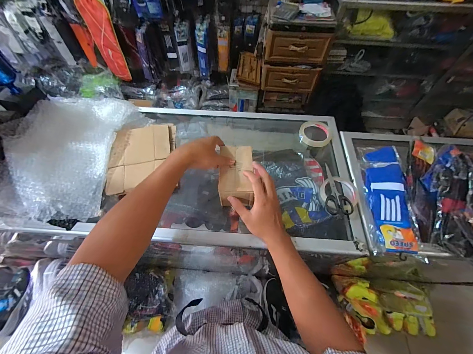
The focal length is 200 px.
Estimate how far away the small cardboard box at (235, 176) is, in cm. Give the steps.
Endpoints: (228, 145), (229, 206)
Actual size ≈ 15.0 cm
Size in pixels = √((229 - 228)² + (206 - 145)²) = 61 px
Depth = focal length · actual size / size in pixels = 200 · 15.0 / 61 = 49.2 cm
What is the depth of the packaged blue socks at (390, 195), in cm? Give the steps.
Endpoints: (380, 147), (398, 253)
Actual size ≈ 28.5 cm
Size in pixels = √((398 - 380)² + (253 - 147)²) = 108 px
Depth = focal length · actual size / size in pixels = 200 · 28.5 / 108 = 52.8 cm
